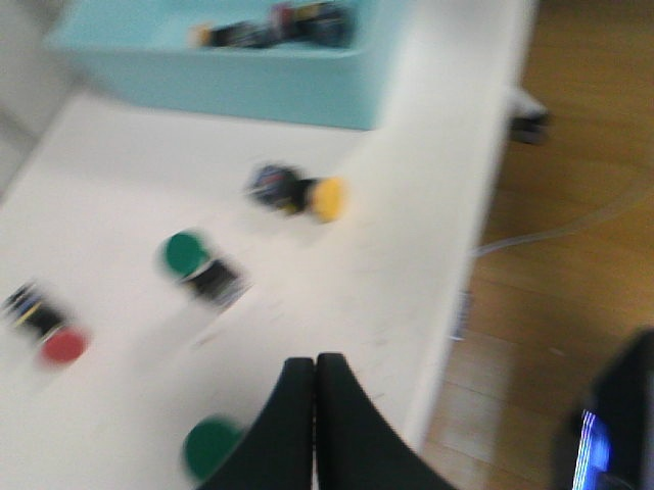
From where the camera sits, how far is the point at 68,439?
1.251ft

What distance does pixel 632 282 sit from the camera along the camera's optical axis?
4.179 feet

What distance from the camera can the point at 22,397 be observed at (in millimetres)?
405

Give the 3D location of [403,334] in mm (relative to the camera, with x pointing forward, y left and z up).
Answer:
(366, -55, -82)

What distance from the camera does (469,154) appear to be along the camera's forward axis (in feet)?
1.381

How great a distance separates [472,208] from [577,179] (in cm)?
120.4

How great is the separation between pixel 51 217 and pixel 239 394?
0.269 m

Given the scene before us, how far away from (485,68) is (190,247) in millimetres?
307

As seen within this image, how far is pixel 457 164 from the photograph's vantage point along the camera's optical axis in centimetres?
41.9

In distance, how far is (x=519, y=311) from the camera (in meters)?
1.292

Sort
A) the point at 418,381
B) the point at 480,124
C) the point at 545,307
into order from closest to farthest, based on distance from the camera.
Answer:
1. the point at 418,381
2. the point at 480,124
3. the point at 545,307

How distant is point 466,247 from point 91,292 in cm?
32.0

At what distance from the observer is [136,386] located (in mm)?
389

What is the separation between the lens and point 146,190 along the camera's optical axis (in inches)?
18.92

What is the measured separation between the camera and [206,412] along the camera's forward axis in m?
0.370

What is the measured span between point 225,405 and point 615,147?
1.463 meters

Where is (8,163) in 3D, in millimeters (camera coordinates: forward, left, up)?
(530, 334, 62)

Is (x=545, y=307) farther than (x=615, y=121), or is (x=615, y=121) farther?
(x=615, y=121)

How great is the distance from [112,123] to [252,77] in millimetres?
187

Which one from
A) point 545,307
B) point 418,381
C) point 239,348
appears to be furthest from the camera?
point 545,307

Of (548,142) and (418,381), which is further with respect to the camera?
(548,142)

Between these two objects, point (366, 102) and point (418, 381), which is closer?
point (418, 381)

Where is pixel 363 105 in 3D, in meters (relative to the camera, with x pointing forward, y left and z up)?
(0.429, -0.031, 0.100)
